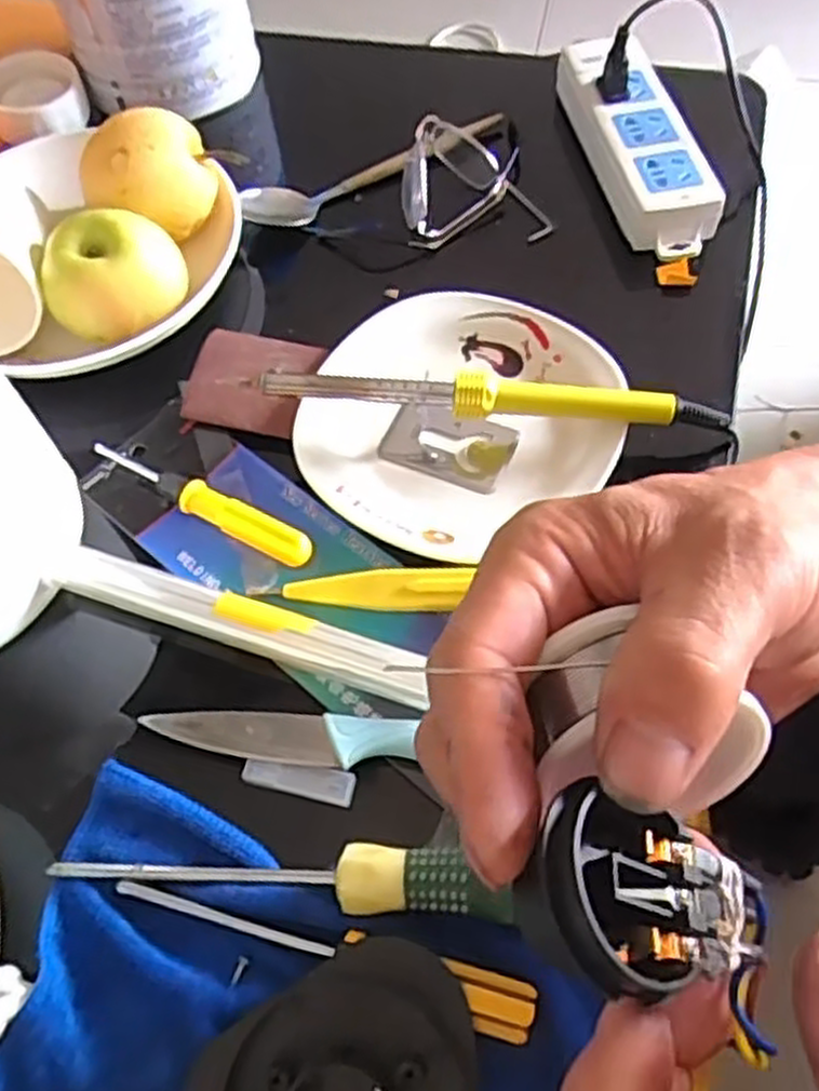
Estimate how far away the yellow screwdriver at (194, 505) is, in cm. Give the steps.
Opposite edges: (94, 447), (312, 558)
True span across the line of sight ≈ 12.9 cm
Span in the image = √((312 − 94)² + (558 − 447)²) = 245 px
Focal length ≈ 860 px
Depth = focal length × true span ÷ span in the image = 860 × 12.9 ÷ 245 = 45.3 cm
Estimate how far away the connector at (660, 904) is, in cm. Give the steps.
Opposite edges: (517, 923), (775, 1049)
True span across the line of sight ≈ 5.5 cm
Span in the image = √((775 − 517)² + (1049 − 923)²) = 287 px
Depth = focal length × true span ÷ span in the image = 860 × 5.5 ÷ 287 = 16.5 cm
